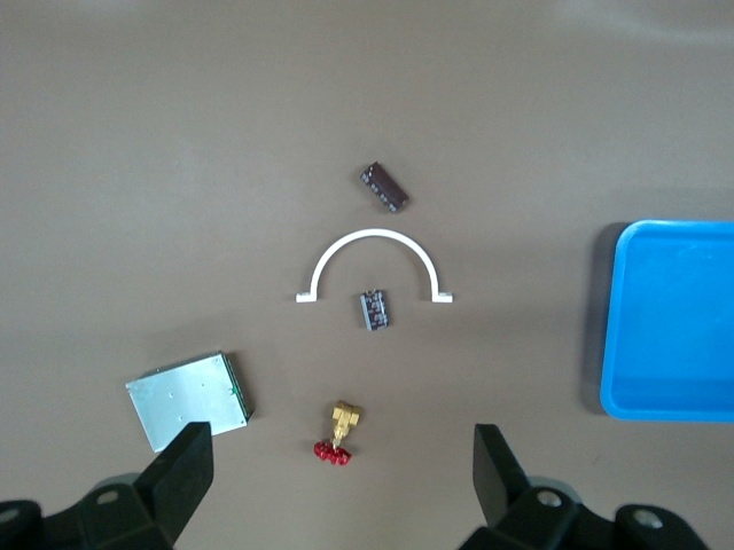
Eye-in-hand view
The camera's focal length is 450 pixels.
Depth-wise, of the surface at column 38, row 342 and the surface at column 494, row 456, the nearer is the surface at column 494, row 456.
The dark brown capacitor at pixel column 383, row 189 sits 54.4 centimetres from the camera.
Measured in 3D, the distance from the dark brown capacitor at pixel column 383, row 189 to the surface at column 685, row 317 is 44.3 centimetres.
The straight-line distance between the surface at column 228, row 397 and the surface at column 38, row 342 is 27.1 centimetres.
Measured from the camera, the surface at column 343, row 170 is 56.5 centimetres away.
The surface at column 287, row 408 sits 60.6 centimetres from the camera.
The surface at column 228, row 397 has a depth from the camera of 56.6 centimetres.
